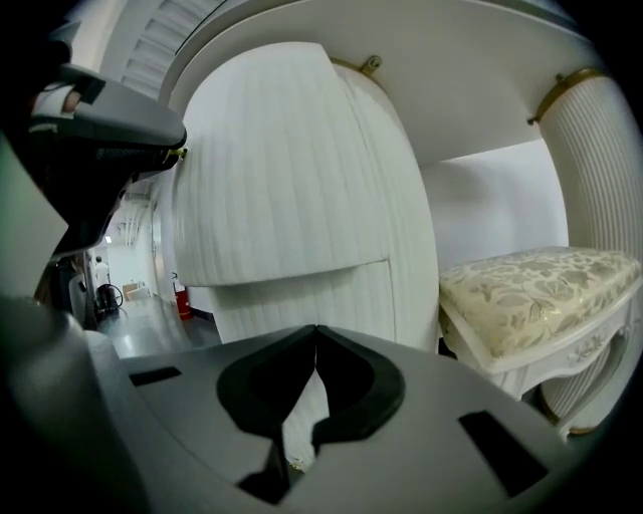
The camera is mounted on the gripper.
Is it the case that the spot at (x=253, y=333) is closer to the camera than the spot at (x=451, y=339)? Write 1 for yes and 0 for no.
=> 1
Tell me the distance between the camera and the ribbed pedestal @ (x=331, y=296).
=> 10.2 centimetres
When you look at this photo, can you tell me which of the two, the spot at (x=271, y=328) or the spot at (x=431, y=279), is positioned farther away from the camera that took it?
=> the spot at (x=431, y=279)
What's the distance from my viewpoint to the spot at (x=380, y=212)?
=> 10.7 centimetres
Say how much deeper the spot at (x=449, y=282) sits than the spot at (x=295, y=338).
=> 9.1 centimetres
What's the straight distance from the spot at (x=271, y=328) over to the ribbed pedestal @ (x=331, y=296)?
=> 5.3 centimetres
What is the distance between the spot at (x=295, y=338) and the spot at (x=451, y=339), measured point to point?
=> 22.5 centimetres
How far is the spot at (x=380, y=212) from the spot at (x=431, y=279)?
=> 13.1 centimetres
